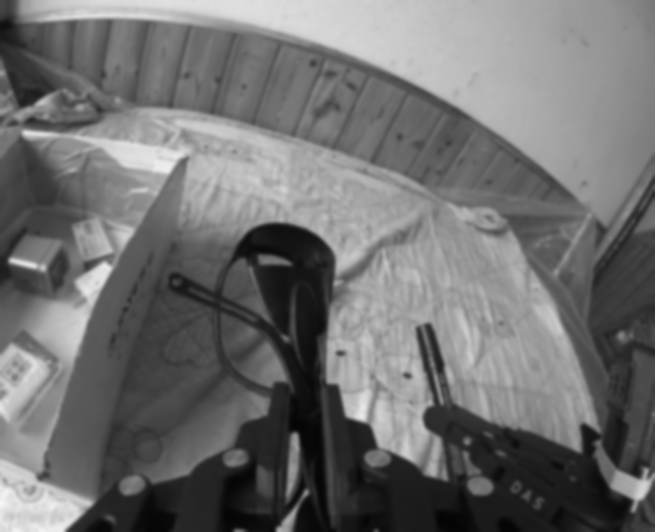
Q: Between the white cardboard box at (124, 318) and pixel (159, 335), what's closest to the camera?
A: The white cardboard box at (124, 318).
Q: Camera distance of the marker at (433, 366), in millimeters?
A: 219 mm.
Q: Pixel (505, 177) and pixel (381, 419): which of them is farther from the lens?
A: Pixel (505, 177).
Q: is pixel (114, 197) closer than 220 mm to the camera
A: No.
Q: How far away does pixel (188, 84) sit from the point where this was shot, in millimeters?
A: 586 mm.
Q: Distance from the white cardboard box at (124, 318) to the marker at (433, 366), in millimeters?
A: 226 mm.
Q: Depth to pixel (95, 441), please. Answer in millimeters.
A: 162 mm.
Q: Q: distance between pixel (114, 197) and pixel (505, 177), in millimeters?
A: 857 mm.
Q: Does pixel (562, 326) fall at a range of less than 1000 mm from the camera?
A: Yes.
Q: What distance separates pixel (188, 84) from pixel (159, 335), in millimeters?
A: 553 mm.
